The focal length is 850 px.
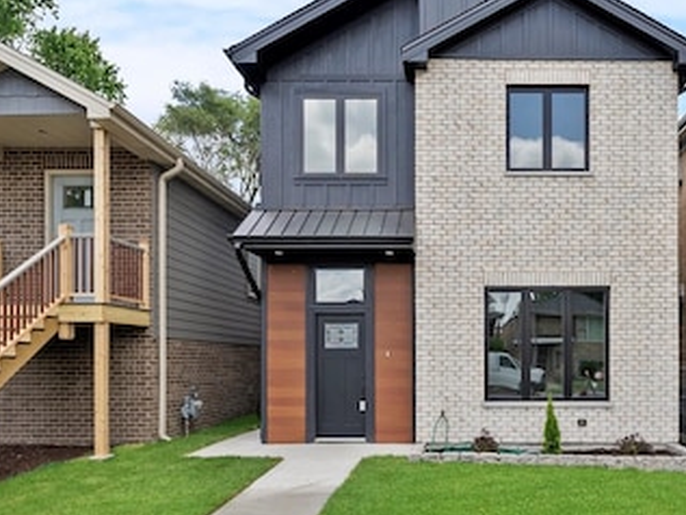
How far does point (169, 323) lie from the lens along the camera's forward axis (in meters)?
15.3

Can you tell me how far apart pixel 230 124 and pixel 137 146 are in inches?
995

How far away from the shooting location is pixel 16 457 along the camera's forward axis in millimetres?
13272

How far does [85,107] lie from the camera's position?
12.5 m

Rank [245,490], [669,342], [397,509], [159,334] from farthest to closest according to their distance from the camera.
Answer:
1. [159,334]
2. [669,342]
3. [245,490]
4. [397,509]

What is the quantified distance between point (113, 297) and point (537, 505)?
7.59 metres

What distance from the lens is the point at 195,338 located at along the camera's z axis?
1636cm

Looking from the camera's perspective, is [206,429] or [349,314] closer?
[349,314]

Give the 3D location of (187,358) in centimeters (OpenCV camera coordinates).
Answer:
(-273, 179, 1594)

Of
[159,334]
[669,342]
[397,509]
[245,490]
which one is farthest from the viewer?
[159,334]

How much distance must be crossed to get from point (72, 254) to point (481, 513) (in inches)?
306

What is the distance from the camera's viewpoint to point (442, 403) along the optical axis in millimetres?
12681

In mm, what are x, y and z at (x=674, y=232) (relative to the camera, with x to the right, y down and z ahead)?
(4963, -369, 12276)

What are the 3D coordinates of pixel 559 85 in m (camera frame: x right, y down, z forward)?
(3.29, -2.62, 12.61)

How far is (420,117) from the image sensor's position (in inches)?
507

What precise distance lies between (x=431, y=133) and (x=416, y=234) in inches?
61.6

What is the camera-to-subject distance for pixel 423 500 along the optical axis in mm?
8704

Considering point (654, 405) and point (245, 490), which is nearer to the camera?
point (245, 490)

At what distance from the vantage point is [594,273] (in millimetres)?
12392

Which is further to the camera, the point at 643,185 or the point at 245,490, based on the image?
the point at 643,185

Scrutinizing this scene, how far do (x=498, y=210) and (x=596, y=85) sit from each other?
2420 mm

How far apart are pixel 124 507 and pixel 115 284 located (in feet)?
17.3

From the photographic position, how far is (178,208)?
51.3ft
